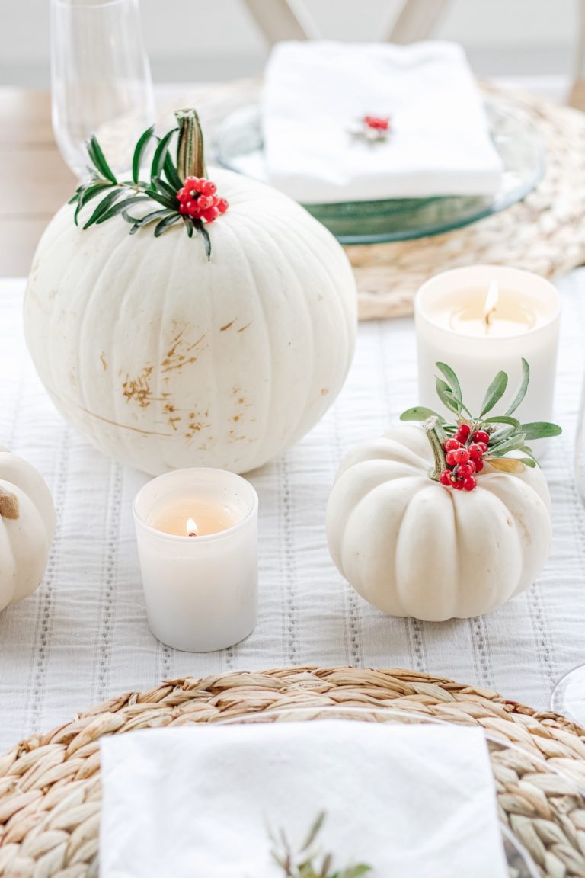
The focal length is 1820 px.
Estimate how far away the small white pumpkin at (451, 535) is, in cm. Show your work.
Endpoints: (325, 522), (551, 522)
Real span ≈ 12.1 cm
Span in pixels = 551 - 325 = 226 px
Depth = focal length × real span / span in pixels = 1820 × 12.1 / 226 = 97.4 cm
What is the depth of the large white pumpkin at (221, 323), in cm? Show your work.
Endpoints: (22, 321), (357, 321)
Real span ≈ 19.2 cm
Span in pixels = 357 - 22 = 335 px
Depth = focal length × real span / span in pixels = 1820 × 19.2 / 335 = 104.3 cm
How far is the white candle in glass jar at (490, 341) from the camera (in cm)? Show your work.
Endpoints: (478, 265), (477, 414)
Real span ≈ 9.2 cm
Span in pixels = √((478 - 477)² + (414 - 265)²) = 149 px
Depth = focal length × real span / span in pixels = 1820 × 9.2 / 149 = 112.4 cm
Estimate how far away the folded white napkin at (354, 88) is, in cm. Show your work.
Endpoints: (262, 122), (488, 122)
Real span ≈ 17.3 cm
Span in pixels = 488 - 262 = 226 px
Depth = focal length × real span / span in pixels = 1820 × 17.3 / 226 = 139.3 cm
